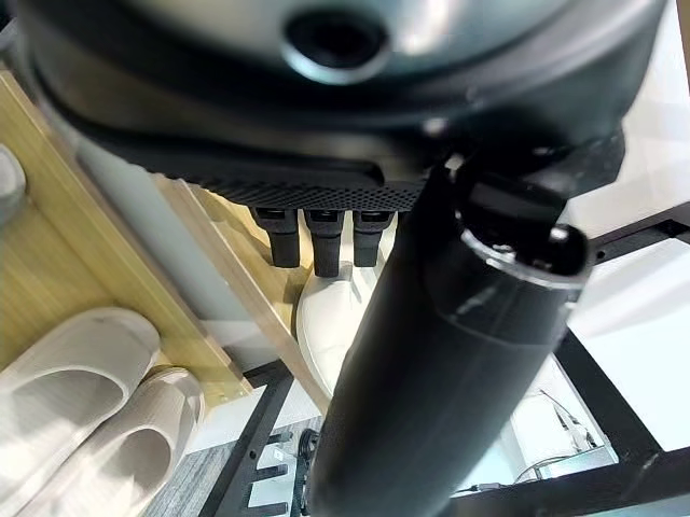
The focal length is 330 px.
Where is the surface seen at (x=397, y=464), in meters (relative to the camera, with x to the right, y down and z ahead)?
(0.008, 0.041, 0.069)

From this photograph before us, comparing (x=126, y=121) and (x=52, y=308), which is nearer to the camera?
(x=126, y=121)

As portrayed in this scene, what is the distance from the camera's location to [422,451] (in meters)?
0.066

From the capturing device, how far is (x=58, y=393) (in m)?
0.322

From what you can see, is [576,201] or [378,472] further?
[576,201]

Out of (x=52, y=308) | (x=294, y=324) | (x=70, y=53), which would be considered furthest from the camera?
(x=52, y=308)

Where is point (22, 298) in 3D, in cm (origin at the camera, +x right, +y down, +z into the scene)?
(-36.6, 3.0, 35.1)

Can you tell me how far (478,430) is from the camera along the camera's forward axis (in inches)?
2.47

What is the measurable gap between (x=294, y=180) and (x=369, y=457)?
6.1 centimetres

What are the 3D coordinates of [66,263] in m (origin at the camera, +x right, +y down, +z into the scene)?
(-0.358, -0.009, 0.398)

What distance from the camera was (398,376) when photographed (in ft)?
0.200

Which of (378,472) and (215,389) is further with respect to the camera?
(215,389)

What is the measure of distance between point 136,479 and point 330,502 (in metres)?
0.393

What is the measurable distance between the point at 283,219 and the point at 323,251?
0.043 m

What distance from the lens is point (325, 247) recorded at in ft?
0.539

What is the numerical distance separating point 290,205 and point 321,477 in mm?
71

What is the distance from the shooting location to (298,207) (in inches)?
3.56

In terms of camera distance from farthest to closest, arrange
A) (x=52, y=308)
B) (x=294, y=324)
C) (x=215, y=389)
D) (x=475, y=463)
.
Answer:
(x=215, y=389)
(x=52, y=308)
(x=294, y=324)
(x=475, y=463)

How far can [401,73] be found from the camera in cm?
4.4

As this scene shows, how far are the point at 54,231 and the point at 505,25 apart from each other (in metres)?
0.531

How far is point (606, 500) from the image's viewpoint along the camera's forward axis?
183 mm

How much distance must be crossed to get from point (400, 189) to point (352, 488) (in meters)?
0.070

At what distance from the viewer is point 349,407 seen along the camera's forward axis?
0.072m
